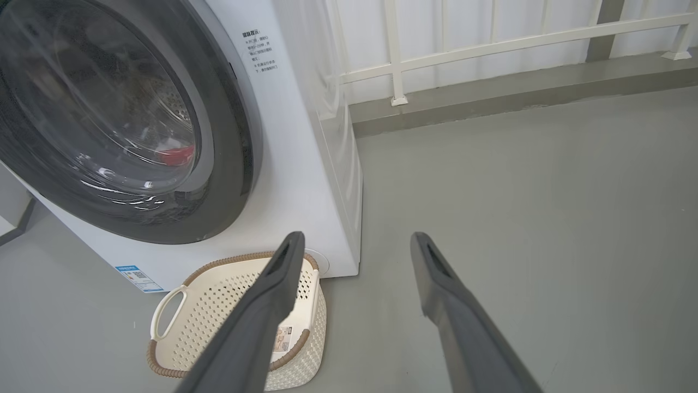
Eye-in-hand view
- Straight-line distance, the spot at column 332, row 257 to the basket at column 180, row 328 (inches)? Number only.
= 11.8
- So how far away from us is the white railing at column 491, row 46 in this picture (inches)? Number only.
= 39.7
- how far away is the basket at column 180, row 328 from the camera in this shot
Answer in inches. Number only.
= 18.5
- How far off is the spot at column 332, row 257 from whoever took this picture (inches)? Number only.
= 21.2
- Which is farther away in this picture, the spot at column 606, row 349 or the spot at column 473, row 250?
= spot at column 473, row 250
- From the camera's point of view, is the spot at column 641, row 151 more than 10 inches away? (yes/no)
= Yes.
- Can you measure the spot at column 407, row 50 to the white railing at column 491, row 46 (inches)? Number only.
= 12.6
